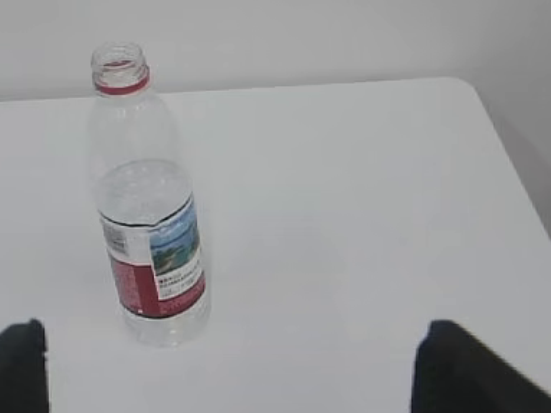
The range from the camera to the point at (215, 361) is 18.7 in.
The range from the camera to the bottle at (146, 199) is 15.9 in.
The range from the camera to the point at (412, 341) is 19.2 in.
